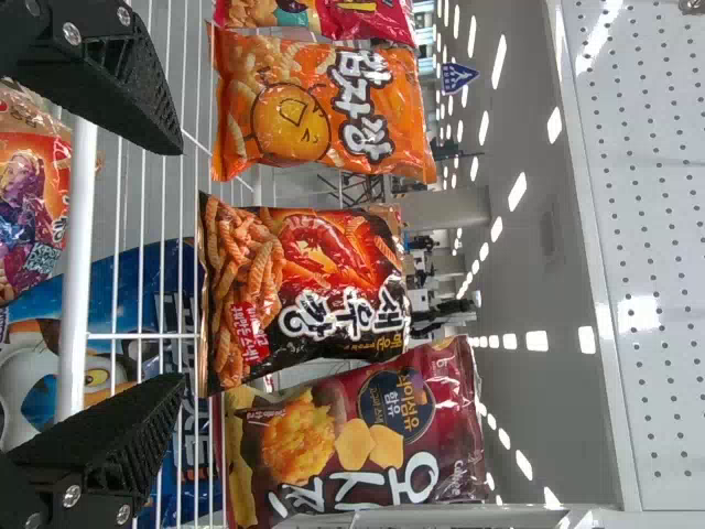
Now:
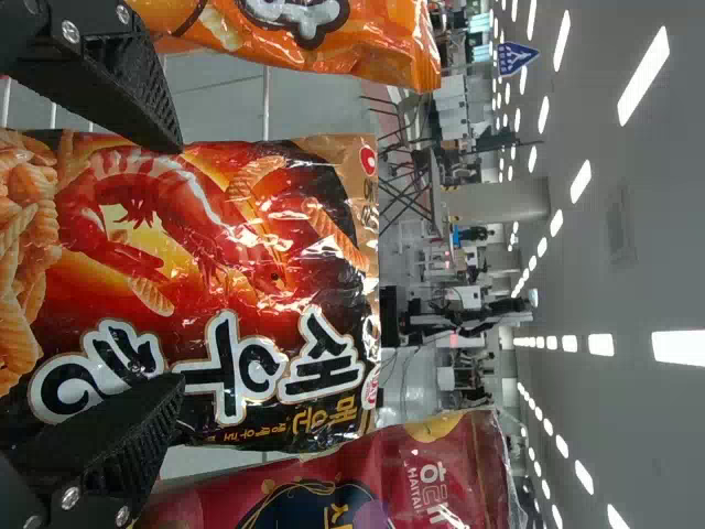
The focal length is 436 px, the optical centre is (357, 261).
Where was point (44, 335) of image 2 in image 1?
[281, 297]
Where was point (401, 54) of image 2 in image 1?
[419, 167]
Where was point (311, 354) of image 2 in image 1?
[383, 309]
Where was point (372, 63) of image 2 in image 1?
[404, 167]
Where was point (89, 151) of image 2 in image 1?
[282, 217]
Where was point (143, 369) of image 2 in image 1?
[322, 314]
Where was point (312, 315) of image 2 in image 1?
[383, 290]
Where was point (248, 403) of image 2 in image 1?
[361, 331]
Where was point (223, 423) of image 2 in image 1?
[352, 340]
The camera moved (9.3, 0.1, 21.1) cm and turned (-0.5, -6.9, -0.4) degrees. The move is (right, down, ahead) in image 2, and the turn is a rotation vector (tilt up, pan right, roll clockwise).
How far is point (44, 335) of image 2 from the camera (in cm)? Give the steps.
Same point in image 1: (281, 297)
Lens distortion: small
Corrected for the turn = (281, 297) rotated by (0.5, 6.9, 0.4) degrees = (334, 292)
Disparity in x = 334 − 44 = 290 px
Pixels from centre = 334 − 357 = -23 px
Depth = (focal length × move right − pixels from centre × move ahead) ÷ disparity = (436 × 9.3 − (-23) × 21.1) ÷ 290 = (4054.8 − (-485.3)) ÷ 290 = 4540.1 ÷ 290 = 15.7 cm
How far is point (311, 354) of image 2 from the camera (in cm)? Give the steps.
Same point in image 1: (383, 309)
Lens distortion: small
Corrected for the turn = (383, 309) rotated by (0.5, 6.9, 0.4) degrees = (436, 306)
Disparity in x = 436 − 311 = 125 px
Pixels from centre = 436 − 357 = 79 px
Depth = (focal length × move right − pixels from centre × move ahead) ÷ disparity = (436 × 9.3 − 79 × 21.1) ÷ 125 = (4054.8 − 1666.9) ÷ 125 = 2387.9 ÷ 125 = 19.1 cm
